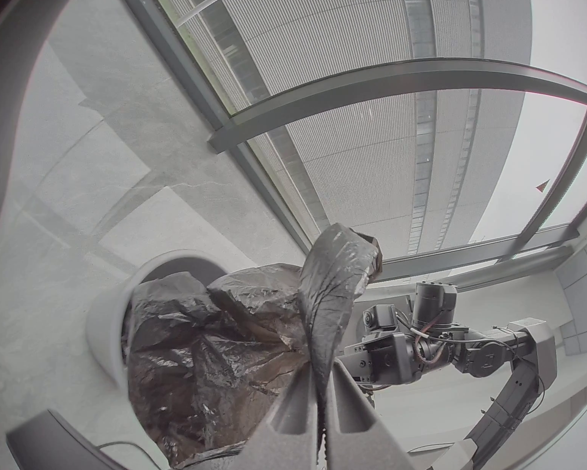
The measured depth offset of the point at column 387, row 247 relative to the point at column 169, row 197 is 89 cm.
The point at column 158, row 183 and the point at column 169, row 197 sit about 5 cm from each other.
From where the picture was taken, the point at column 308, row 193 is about 104 cm away.
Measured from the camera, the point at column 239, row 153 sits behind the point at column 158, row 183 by 33 cm.
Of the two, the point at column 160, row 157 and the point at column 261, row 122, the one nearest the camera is the point at column 160, row 157.
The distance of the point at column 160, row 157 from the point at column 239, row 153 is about 37 cm.
